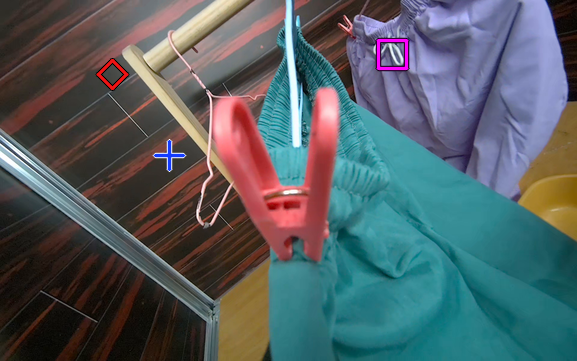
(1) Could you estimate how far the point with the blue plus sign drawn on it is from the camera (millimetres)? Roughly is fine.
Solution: Around 517 millimetres.
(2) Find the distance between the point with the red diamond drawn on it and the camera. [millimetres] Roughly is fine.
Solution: Roughly 434 millimetres.
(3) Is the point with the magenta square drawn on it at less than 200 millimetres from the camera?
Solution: no
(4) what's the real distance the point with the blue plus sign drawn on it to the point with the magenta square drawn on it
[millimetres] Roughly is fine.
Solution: Roughly 545 millimetres in a straight line.
